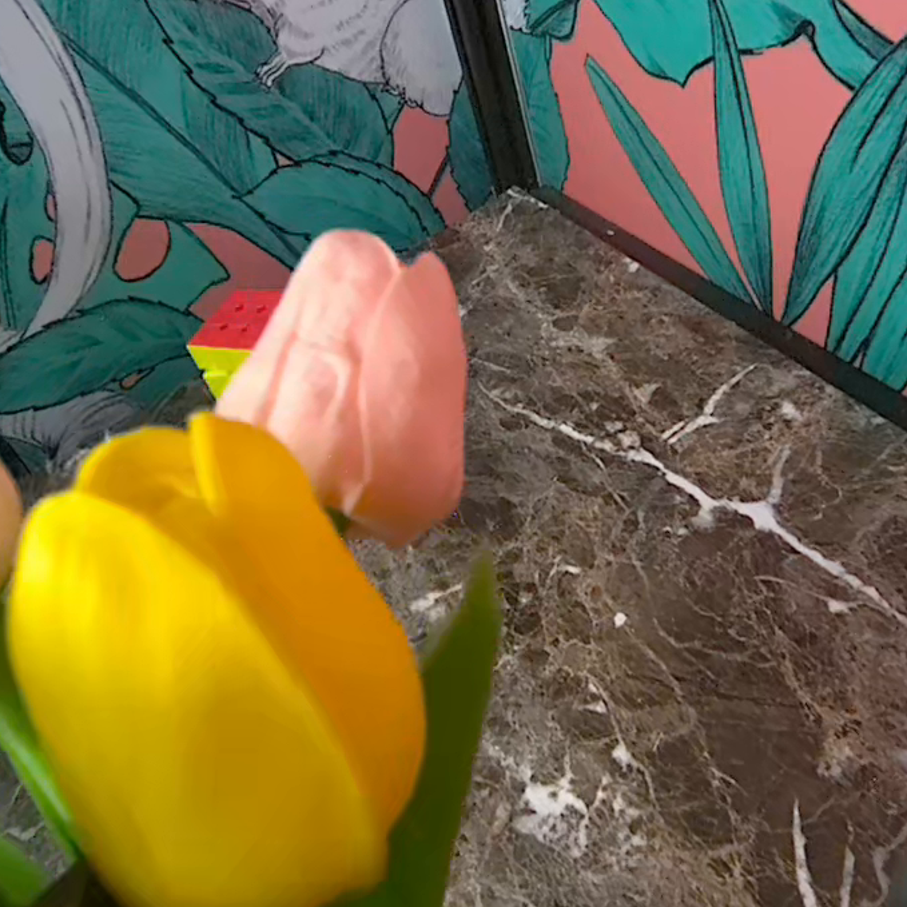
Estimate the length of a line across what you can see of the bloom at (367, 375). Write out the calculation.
Physical span ≈ 3.0 cm
Edges: (271, 321), (462, 429)
Apparent span = √((462 − 271)² + (429 − 321)²) = 219 px
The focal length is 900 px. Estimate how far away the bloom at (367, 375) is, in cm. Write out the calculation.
Distance from the camera = focal length × physical span / apparent span = 900 × 3.0 / 219 = 12.3 cm
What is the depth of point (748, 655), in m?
0.39
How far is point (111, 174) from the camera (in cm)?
59.9
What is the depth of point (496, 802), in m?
0.37
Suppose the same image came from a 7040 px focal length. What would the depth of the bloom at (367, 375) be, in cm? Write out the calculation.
Distance from the camera = focal length × physical span / apparent span = 7040 × 3.0 / 219 = 96.4 cm
